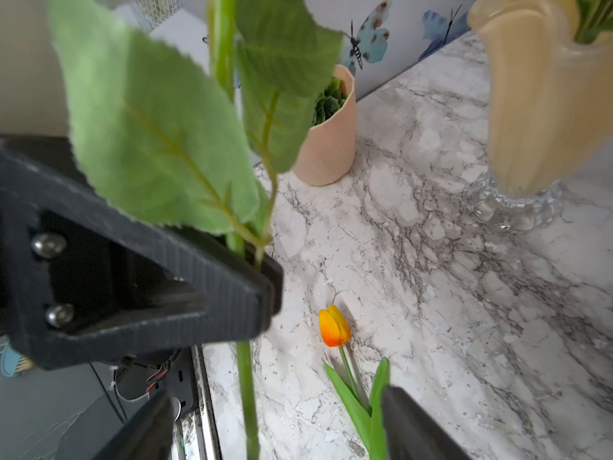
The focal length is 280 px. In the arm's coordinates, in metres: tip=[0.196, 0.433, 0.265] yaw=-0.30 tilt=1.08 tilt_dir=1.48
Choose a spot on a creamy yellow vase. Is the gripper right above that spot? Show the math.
Creamy yellow vase: pixel (566, 89)
Spot straight below the gripper: (357, 432)
Gap right in the picture ~ 0.180 m
Gap up in the picture ~ 0.171 m
Picture right, in the arm's axes = (cos(yaw), sin(yaw)) = (cos(-0.30), sin(-0.30)) = (0.955, -0.296)
Picture up, in the arm's axes = (-sin(yaw), cos(yaw)) = (0.296, 0.955)
Move = gap right * picture right + gap up * picture up = 0.180 * (0.955, -0.296) + 0.171 * (0.296, 0.955) = (0.223, 0.110) m
Goal = tip + move = (0.196, 0.433) + (0.223, 0.110) = (0.419, 0.543) m
Distance to move = sqrt(0.223**2 + 0.110**2) = 0.249 m
Lined up (within 0.02 m)? 0.249 >= 0.02, so no
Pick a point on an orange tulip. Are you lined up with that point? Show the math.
Orange tulip: pixel (333, 326)
Spot straight below the gripper: (357, 432)
Gap right in the picture ~ -0.009 m
Gap up in the picture ~ 0.096 m
Picture right, in the arm's axes = (cos(yaw), sin(yaw)) = (cos(-0.30), sin(-0.30)) = (0.955, -0.296)
Picture up, in the arm's axes = (-sin(yaw), cos(yaw)) = (0.296, 0.955)
Move = gap right * picture right + gap up * picture up = -0.009 * (0.955, -0.296) + 0.096 * (0.296, 0.955) = (0.020, 0.094) m
Goal = tip + move = (0.196, 0.433) + (0.020, 0.094) = (0.216, 0.527) m
Distance to move = sqrt(0.020**2 + 0.094**2) = 0.096 m
Lined up (within 0.02 m)? 0.096 >= 0.02, so no
